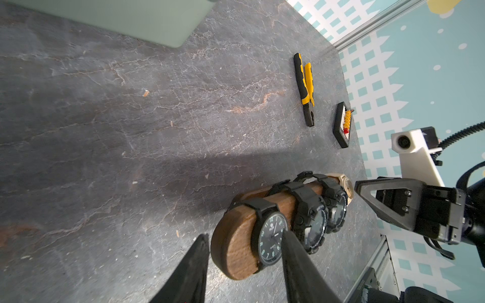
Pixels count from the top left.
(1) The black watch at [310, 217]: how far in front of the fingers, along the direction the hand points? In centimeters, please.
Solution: roughly 5.4 centimeters
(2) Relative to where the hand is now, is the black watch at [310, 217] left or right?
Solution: right
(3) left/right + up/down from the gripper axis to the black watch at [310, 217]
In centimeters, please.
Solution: 6.3 centimeters right and 4.2 centimeters down
